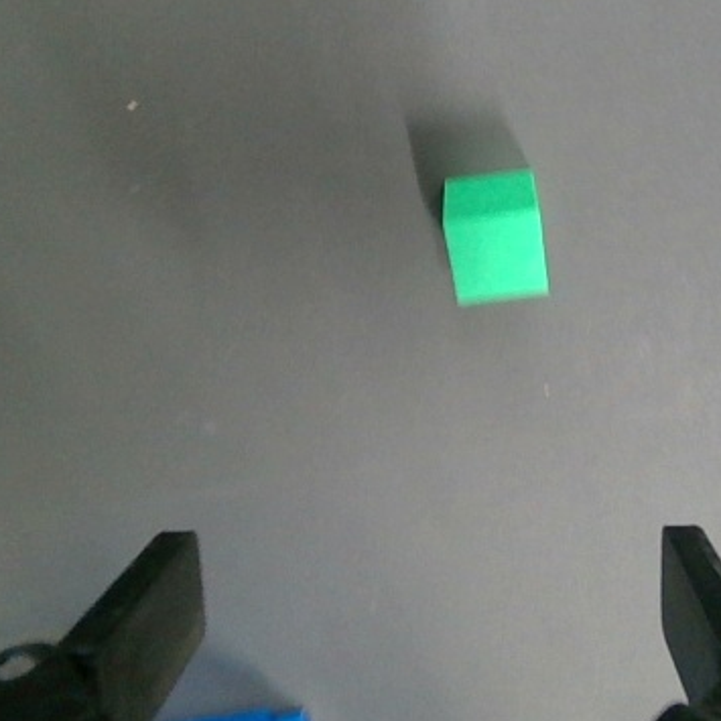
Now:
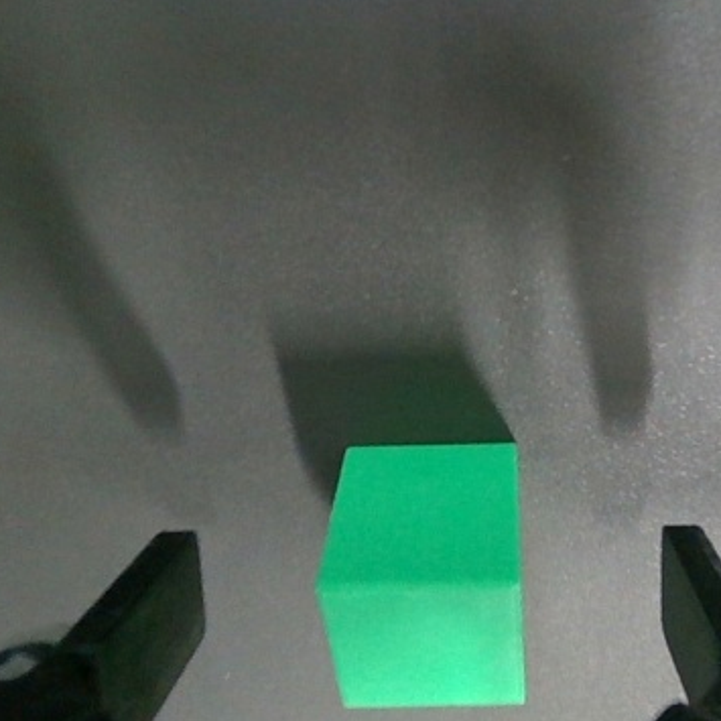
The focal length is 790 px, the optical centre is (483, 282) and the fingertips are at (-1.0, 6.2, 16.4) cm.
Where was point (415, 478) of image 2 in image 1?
[485, 204]
